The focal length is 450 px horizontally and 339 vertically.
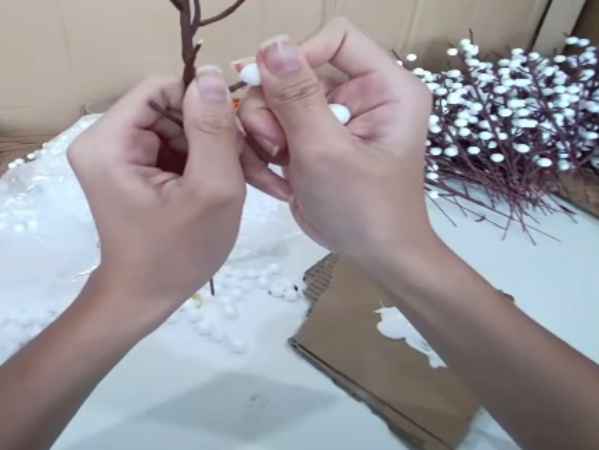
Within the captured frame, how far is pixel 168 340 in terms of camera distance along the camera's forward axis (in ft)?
1.19

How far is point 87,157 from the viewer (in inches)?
4.97

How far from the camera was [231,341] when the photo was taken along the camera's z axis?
0.37 meters

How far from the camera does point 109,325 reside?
0.521 ft

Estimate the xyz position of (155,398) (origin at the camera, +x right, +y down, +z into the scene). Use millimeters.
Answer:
(-96, 144, 327)

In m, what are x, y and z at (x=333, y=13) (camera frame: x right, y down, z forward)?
(0.055, -0.365, 0.549)

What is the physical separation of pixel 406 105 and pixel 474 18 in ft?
2.00

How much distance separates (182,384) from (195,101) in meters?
0.28

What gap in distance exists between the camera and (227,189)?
0.14 m

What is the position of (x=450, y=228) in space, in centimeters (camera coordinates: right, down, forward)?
(14.3, -0.2, 51.0)

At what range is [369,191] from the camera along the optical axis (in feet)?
0.50

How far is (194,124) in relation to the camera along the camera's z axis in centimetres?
13.6

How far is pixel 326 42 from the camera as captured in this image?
14.6 cm

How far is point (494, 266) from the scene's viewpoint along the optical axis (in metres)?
0.48
